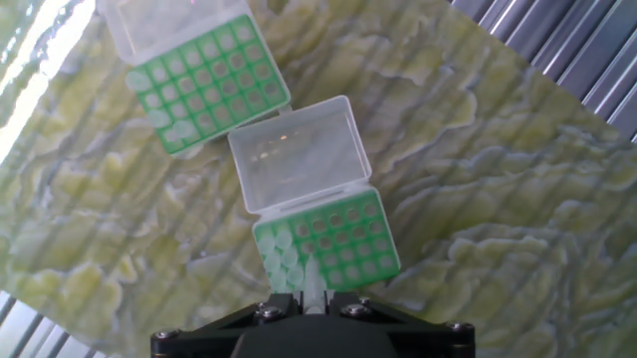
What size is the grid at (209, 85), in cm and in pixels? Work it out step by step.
Physical span ≈ 12.1 cm
Opposite edges: (147, 116), (268, 56)
Span in the image = sqrt((268 - 147)^2 + (116 - 56)^2) = 135 px
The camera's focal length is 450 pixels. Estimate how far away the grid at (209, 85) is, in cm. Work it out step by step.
Distance from the camera = focal length * physical span / span in the image = 450 * 12.1 / 135 = 40.3 cm
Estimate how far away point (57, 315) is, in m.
0.573
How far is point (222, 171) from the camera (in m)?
0.548
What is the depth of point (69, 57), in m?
0.528
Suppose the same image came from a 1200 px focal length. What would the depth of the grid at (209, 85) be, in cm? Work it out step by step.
Distance from the camera = focal length * physical span / span in the image = 1200 * 12.1 / 135 = 107.6 cm
